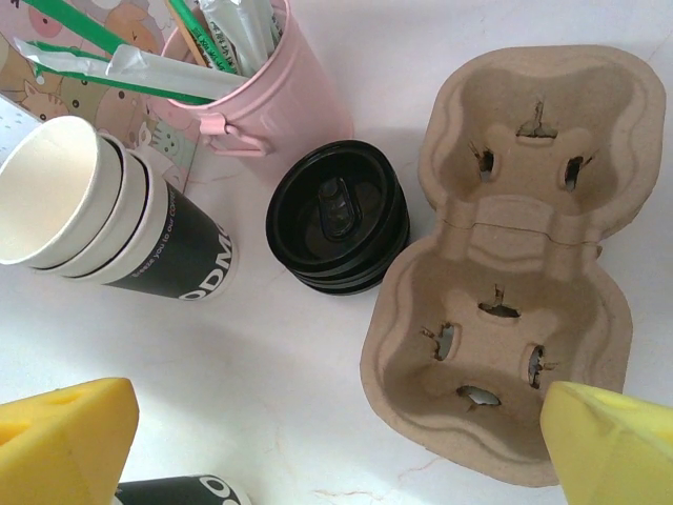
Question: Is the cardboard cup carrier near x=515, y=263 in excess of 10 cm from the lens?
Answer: yes

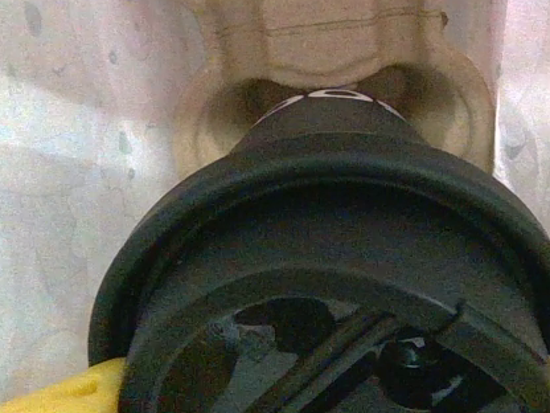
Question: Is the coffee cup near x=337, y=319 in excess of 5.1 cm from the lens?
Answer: yes

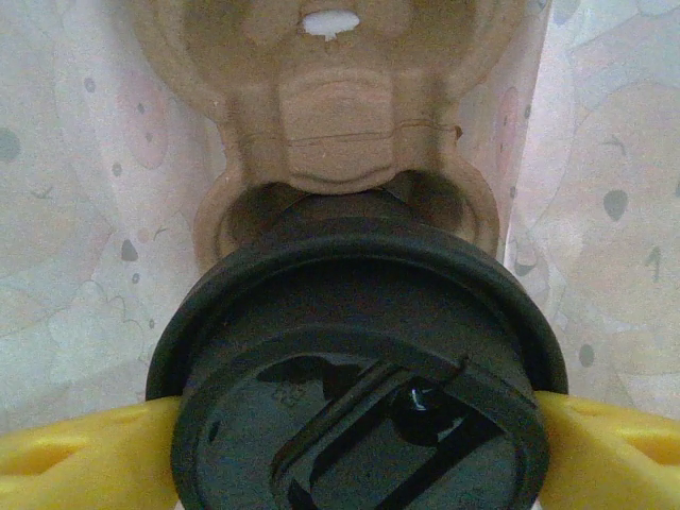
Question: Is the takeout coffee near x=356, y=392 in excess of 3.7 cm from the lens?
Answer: yes

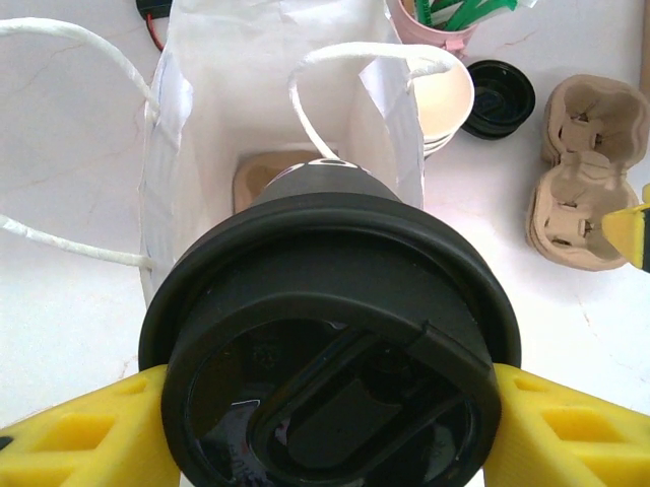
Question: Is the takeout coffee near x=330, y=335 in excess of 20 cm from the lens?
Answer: no

